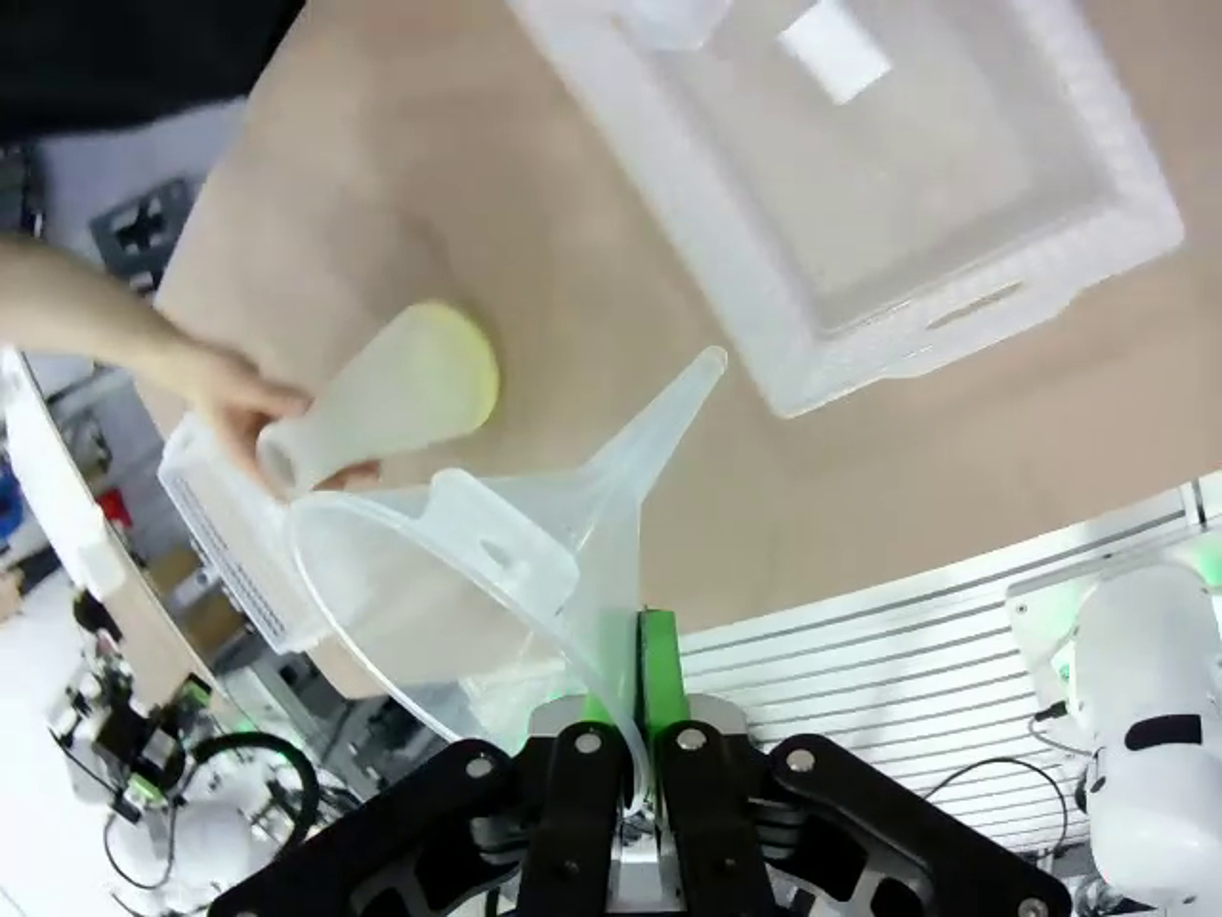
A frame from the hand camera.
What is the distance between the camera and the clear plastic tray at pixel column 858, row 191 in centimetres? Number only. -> 32.8
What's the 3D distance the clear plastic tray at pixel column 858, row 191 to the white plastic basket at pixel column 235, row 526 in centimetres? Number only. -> 83.4
